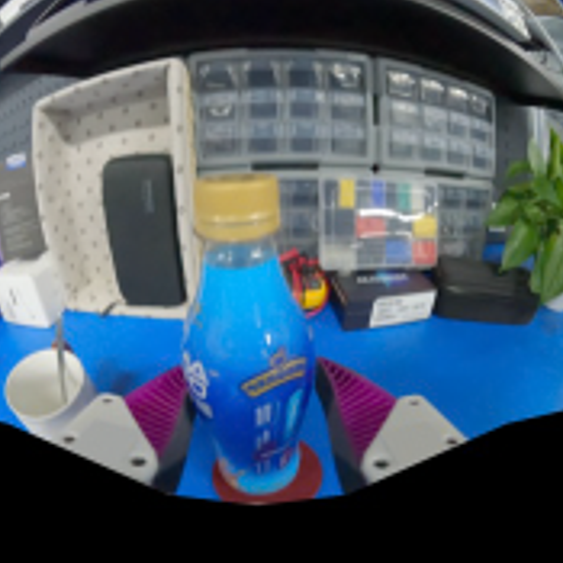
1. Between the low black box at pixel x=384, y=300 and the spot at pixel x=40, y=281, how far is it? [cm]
I'd say 51.4 centimetres.
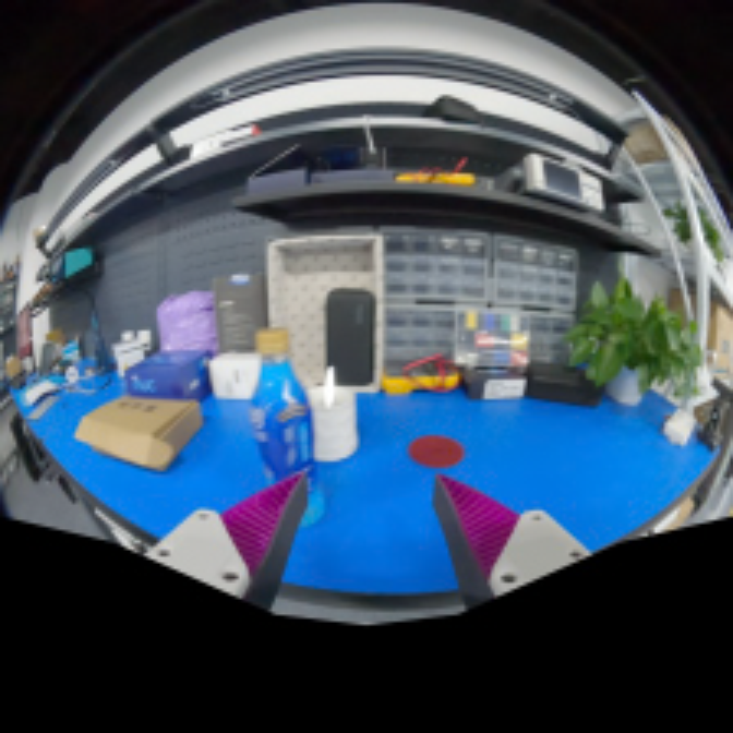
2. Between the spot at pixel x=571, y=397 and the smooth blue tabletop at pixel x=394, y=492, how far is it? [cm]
I'd say 49.8 centimetres.
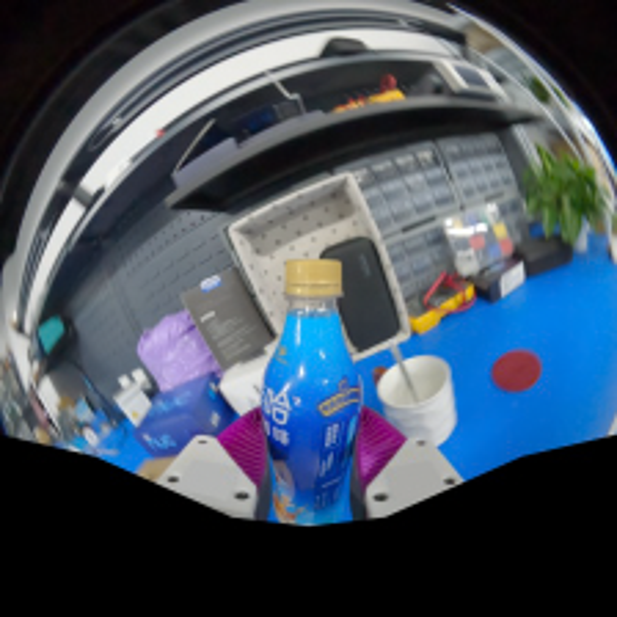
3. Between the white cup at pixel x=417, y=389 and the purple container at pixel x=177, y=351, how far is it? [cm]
I'd say 50.3 centimetres.
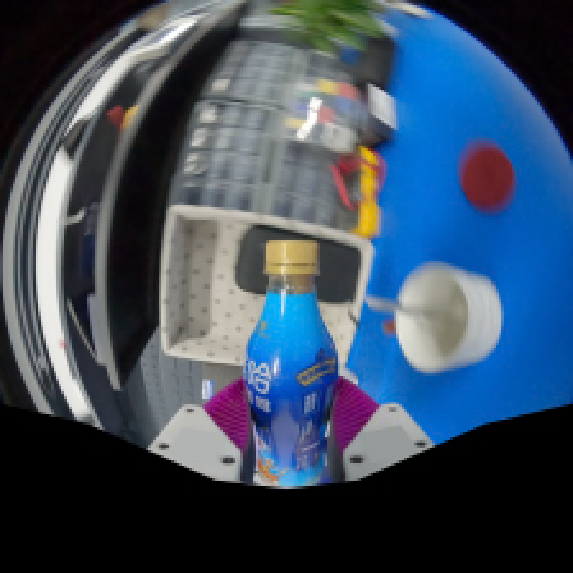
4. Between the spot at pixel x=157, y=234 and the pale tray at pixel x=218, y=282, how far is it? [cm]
I'd say 25.3 centimetres.
